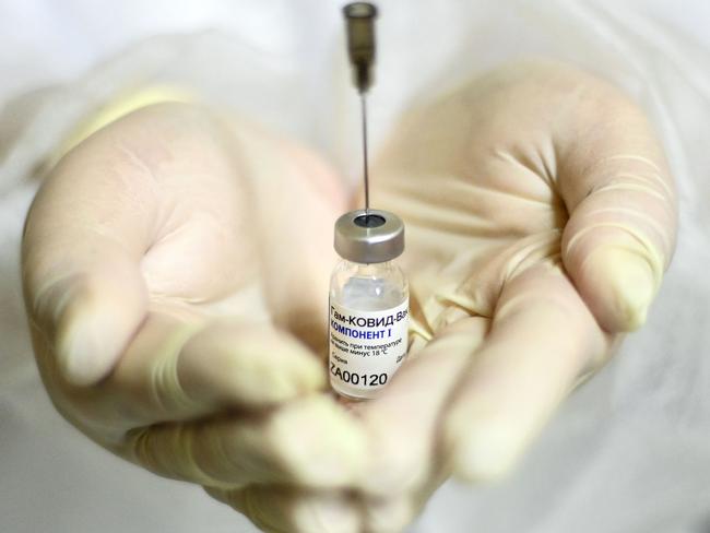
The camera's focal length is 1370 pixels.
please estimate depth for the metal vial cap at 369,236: 25.6 centimeters.
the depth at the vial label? 26.5 centimeters.
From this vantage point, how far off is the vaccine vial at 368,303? 27.5 centimeters.
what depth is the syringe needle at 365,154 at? 25.5 centimeters.
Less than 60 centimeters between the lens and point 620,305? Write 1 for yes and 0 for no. 1
